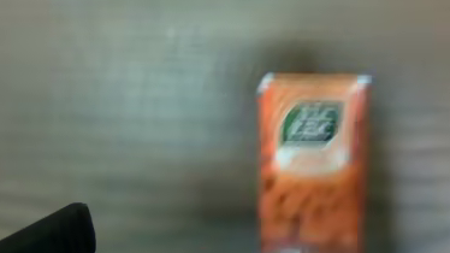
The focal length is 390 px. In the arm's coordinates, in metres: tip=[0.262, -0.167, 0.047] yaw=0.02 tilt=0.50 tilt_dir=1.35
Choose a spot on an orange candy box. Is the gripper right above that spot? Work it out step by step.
Orange candy box: pixel (313, 164)
Going straight down, the gripper lands at: (267, 203)
Error right in the picture ~ 0.014 m
Error up in the picture ~ 0.012 m
Picture right, in the arm's axes = (cos(yaw), sin(yaw)) = (cos(0.02), sin(0.02)) = (1.000, 0.020)
Picture up, in the arm's axes = (-sin(yaw), cos(yaw)) = (-0.020, 1.000)
Move = error right * picture right + error up * picture up = 0.014 * (1.000, 0.020) + 0.012 * (-0.020, 1.000) = (0.014, 0.012) m
Target = tip + move = (0.262, -0.167) + (0.014, 0.012) = (0.276, -0.155) m
Length of the move = sqrt(0.014**2 + 0.012**2) = 0.018 m
Lined up (within 0.02 m)? 0.018 < 0.02, so yes
